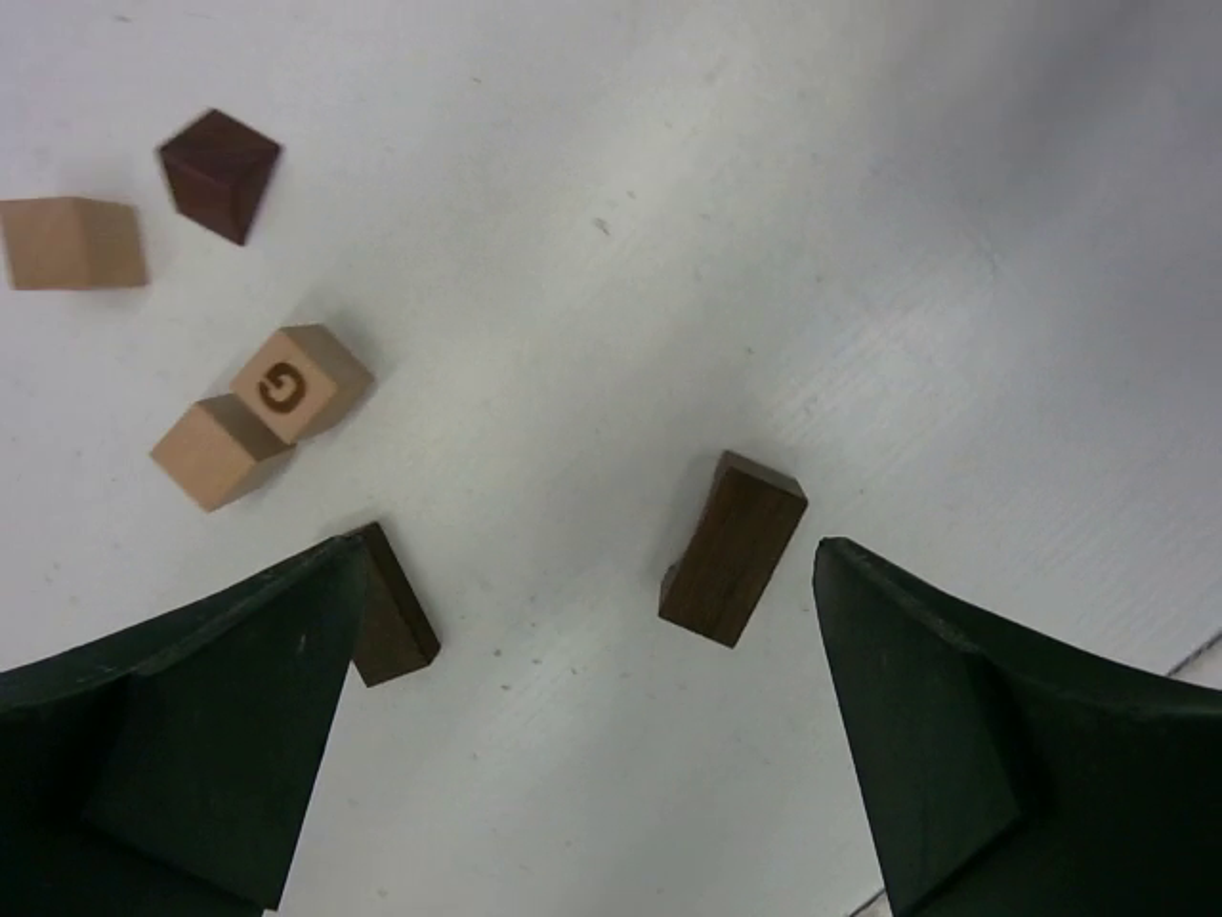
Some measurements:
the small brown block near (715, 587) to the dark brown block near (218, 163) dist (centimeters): 23
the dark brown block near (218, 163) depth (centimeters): 25
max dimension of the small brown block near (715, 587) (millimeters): 62
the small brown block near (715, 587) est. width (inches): 1
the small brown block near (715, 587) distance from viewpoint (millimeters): 259
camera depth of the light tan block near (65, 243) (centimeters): 25
